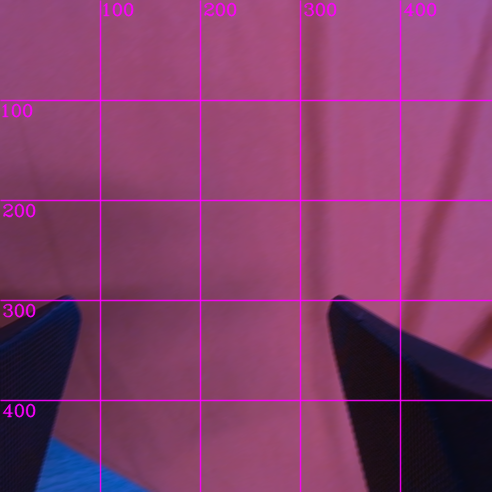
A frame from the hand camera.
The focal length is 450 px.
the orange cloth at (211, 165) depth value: 20.6 cm.
